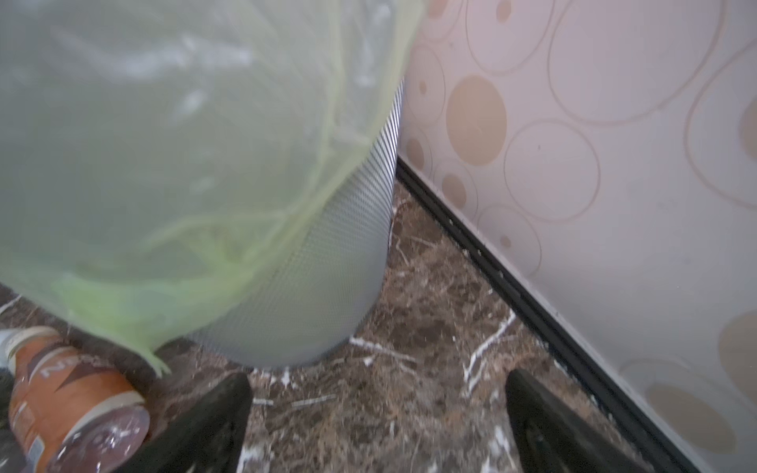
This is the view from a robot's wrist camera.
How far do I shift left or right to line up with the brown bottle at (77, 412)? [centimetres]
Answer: 20.6 cm to the left
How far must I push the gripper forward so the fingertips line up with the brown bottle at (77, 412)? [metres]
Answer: 0.052 m
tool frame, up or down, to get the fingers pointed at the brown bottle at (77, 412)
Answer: down
